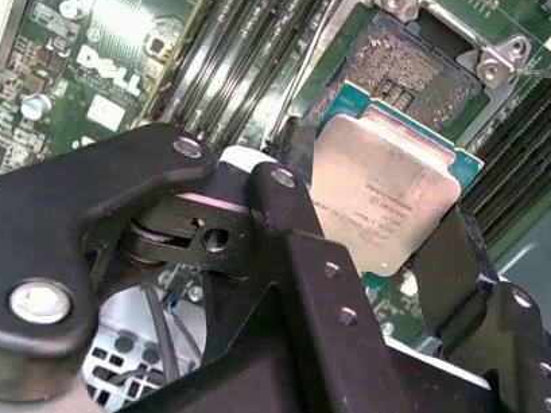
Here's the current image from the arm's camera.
the cpu at 385,194 distance from viewpoint	5.7 inches
the point at 171,367 z distance from camera	9.4 inches
the point at 340,225 depth	5.9 inches
camera-to-point at 543,275 distance	8.5 inches
range to the point at 348,147	5.5 inches
the point at 531,14 vs the point at 247,241 depth delta	3.3 inches
